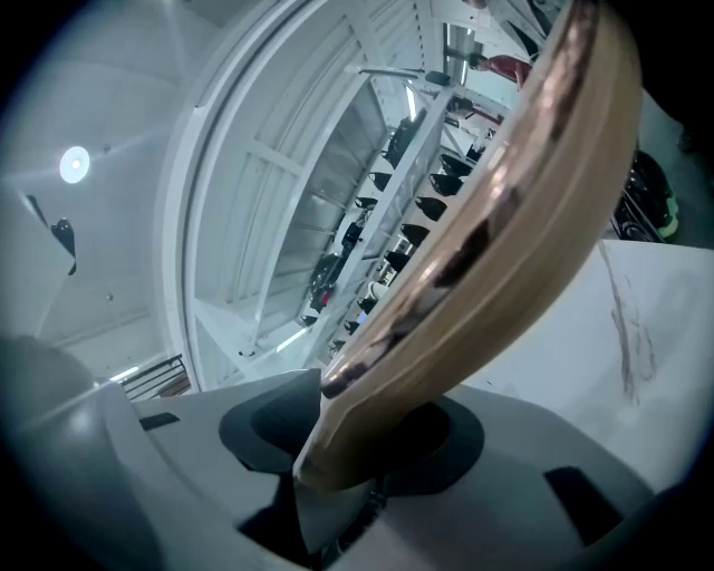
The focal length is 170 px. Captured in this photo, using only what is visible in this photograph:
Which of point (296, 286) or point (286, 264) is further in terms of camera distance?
point (296, 286)

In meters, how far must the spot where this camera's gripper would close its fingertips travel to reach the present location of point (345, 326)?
1.537

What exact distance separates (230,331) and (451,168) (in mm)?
2216

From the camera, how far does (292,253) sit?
1.101 meters

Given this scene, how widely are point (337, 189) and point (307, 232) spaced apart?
1.237ft

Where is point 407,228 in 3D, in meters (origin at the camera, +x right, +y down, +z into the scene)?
(0.388, -0.428, 1.201)

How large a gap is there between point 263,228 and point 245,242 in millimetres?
300

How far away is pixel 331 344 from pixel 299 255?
0.964 meters

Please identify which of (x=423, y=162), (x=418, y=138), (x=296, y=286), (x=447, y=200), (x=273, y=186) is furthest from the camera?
(x=273, y=186)

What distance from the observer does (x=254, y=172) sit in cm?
141.2

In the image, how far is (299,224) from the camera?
3.262 feet

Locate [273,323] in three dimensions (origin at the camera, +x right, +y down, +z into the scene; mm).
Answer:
(-714, 339, 1369)

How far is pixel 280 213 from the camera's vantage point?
208.6 cm

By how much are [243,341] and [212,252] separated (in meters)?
0.882

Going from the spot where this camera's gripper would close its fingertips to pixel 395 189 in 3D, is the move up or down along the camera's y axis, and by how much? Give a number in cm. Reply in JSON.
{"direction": "up", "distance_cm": 45.5}

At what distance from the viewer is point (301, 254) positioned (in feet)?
3.967

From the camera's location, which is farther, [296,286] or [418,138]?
[296,286]

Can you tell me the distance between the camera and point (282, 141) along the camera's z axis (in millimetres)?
1418

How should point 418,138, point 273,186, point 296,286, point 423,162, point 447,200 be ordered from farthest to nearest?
point 273,186 > point 296,286 > point 447,200 > point 423,162 > point 418,138

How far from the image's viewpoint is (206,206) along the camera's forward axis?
101.0 cm

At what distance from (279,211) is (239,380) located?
3.364m

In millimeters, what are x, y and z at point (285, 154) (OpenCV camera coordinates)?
(-810, -1496, 1565)

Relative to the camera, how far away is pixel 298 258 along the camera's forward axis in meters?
1.195

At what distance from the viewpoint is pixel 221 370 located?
7.840 feet

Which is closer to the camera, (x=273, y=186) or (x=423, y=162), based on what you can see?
(x=423, y=162)

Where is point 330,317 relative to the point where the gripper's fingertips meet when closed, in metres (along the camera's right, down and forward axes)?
(-0.133, 0.126, 0.817)

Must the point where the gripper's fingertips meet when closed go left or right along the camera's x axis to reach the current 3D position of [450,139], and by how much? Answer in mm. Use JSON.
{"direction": "right", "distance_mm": 636}
